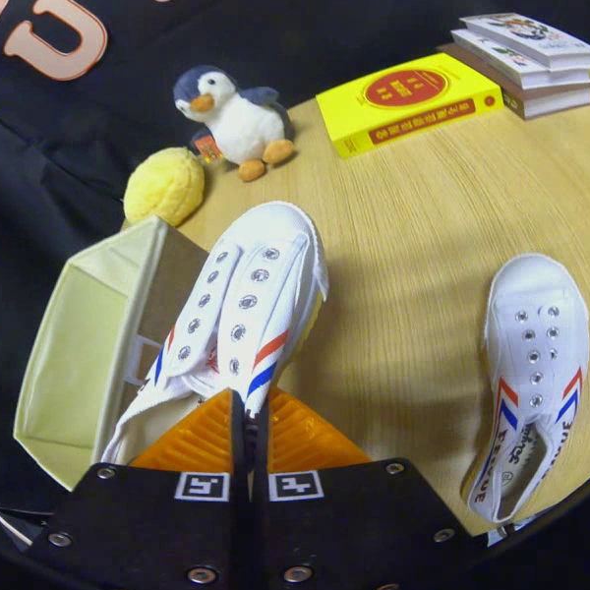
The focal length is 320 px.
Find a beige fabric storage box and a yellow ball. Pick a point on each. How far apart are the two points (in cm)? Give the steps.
Beige fabric storage box: at (81, 361), depth ≈ 33.3 cm
Yellow ball: at (164, 184), depth ≈ 50.7 cm
Offset in the image plane ≈ 28.8 cm
Depth offset = 50.7 - 33.3 = 17.4 cm
Distance = √(offset in the image plane² + depth offset²) = √(28.8² + 17.4²) = 33.6 cm
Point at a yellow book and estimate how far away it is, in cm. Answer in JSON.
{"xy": [405, 100], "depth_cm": 35.3}
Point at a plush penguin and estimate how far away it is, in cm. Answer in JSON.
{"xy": [233, 120], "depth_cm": 45.8}
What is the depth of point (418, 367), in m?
0.222
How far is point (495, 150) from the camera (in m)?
0.271
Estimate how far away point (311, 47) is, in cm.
52.8
